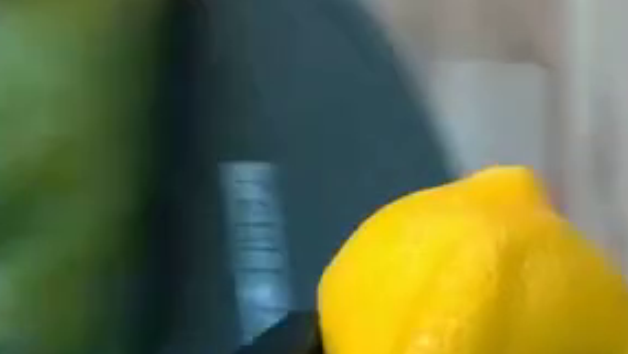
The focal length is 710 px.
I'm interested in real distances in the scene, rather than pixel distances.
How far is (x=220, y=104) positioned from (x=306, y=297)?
6.9 centimetres

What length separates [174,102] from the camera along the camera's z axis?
0.24m

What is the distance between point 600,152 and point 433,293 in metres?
0.17

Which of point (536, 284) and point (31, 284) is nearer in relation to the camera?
point (536, 284)

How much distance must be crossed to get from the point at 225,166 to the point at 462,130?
78 mm

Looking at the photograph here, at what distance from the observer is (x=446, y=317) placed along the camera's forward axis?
0.08 meters

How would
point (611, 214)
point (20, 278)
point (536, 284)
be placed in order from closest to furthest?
point (536, 284), point (20, 278), point (611, 214)

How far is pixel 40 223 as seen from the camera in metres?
0.13

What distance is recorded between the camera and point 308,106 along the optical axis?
236 millimetres

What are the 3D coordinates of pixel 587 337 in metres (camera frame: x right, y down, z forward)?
(0.031, 0.018, 0.078)

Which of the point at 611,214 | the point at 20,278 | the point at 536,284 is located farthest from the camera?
the point at 611,214

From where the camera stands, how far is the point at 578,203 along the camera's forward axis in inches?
8.74

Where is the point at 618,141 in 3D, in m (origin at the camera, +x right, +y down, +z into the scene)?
(0.100, -0.012, 0.226)

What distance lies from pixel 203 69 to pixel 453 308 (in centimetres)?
17.9

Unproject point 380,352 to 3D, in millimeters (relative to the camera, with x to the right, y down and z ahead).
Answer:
(8, 20, 81)

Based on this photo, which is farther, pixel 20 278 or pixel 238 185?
pixel 238 185

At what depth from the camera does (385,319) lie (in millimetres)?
83

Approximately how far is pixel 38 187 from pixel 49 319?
2.6 cm

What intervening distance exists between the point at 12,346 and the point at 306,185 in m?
0.11

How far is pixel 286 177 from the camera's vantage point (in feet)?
0.76

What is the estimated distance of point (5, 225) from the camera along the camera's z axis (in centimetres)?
12.7

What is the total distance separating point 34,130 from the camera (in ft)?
0.43
